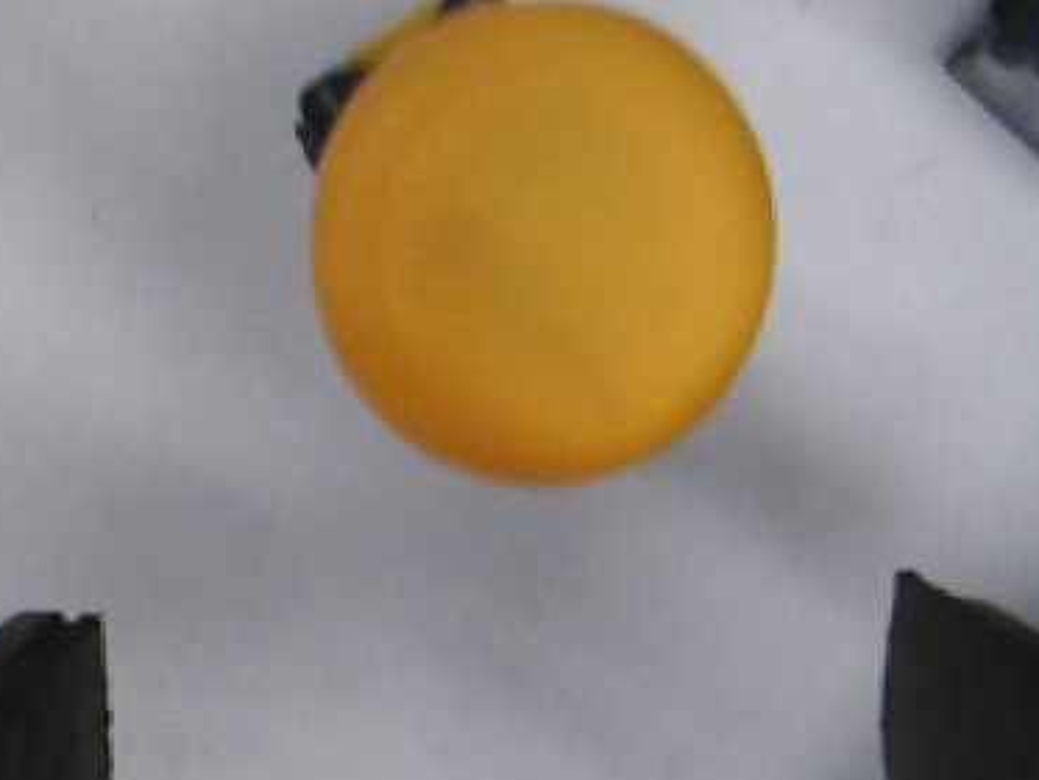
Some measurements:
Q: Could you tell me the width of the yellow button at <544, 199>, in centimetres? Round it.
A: roughly 4 centimetres
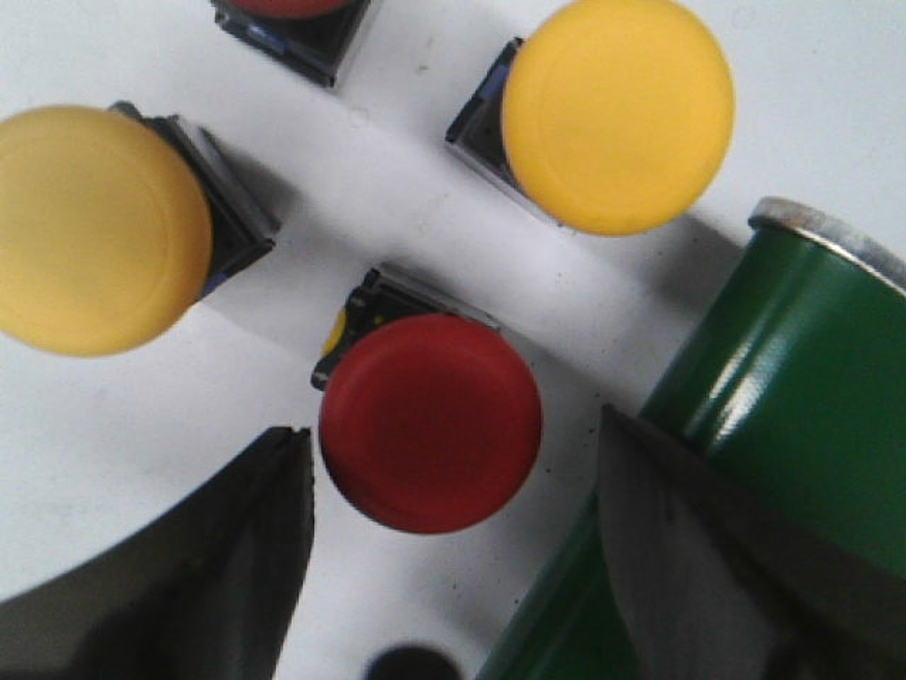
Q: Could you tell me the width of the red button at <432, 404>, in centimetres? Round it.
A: roughly 4 centimetres
